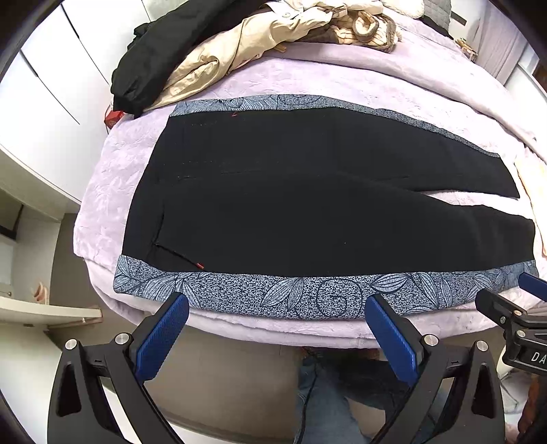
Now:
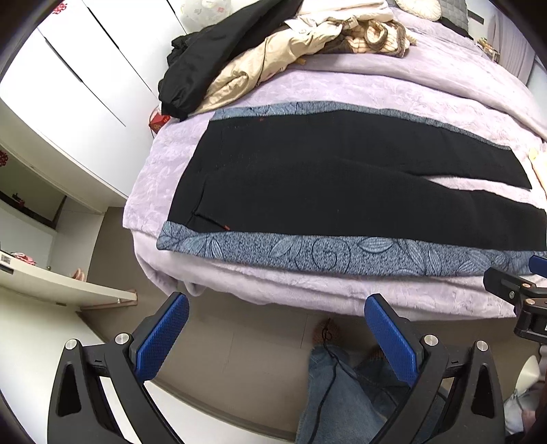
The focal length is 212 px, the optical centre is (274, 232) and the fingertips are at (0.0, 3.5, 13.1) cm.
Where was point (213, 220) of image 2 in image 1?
[180, 254]
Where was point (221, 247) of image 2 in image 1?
[195, 294]
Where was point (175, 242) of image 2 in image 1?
[135, 285]
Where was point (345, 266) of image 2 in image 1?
[356, 311]
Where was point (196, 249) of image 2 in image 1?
[163, 295]
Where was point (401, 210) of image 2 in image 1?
[413, 238]
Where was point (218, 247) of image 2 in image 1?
[193, 294]
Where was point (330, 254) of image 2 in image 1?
[339, 300]
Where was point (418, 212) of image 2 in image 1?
[429, 239]
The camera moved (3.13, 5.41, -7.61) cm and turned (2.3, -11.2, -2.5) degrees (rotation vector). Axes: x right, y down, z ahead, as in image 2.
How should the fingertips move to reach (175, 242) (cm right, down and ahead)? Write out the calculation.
Match in image 1: (135, 285)
Lens distortion: too large to triangulate
Estimated depth ≈ 32.6 cm
Right of the camera ≈ -16.5 cm
Down from the camera ≈ 1.7 cm
From the fingertips = (right, down, depth) - fingertips = (-16.5, 1.7, 32.6) - (0.0, 3.5, 13.1) = (-16.5, -1.8, 19.5) cm
Between the fingers? no
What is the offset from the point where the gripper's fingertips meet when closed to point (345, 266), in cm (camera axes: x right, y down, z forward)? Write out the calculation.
Match in image 1: (356, 311)
Lens distortion: too large to triangulate
Estimated depth ≈ 25.8 cm
Right of the camera ≈ 9.1 cm
Down from the camera ≈ 4.4 cm
From the fingertips = (right, down, depth) - fingertips = (9.1, 4.4, 25.8) - (0.0, 3.5, 13.1) = (9.1, 0.9, 12.7) cm
Between the fingers? no
